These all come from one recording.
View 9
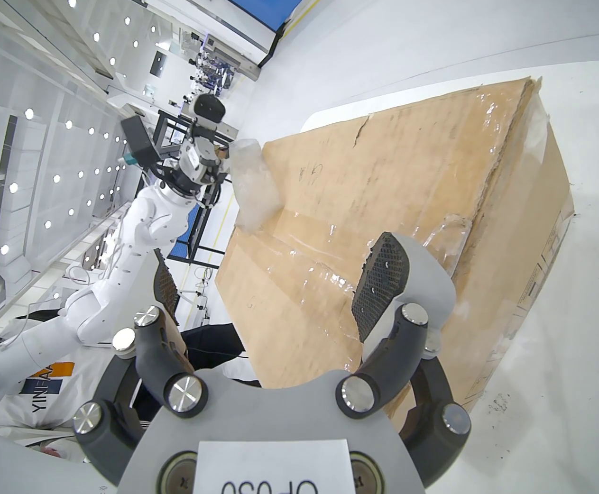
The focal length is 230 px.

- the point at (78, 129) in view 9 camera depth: 4.3 meters
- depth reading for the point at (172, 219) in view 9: 0.4 meters
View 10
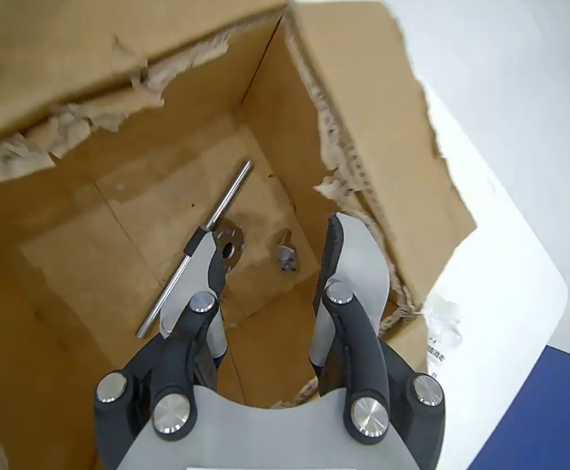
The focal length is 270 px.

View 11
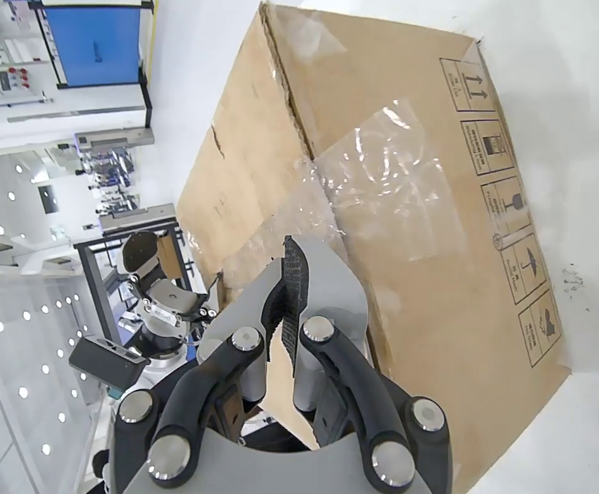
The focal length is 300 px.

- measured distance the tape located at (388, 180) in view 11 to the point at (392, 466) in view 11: 0.1 meters
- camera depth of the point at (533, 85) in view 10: 1.3 meters
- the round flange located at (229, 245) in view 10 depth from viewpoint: 0.3 meters
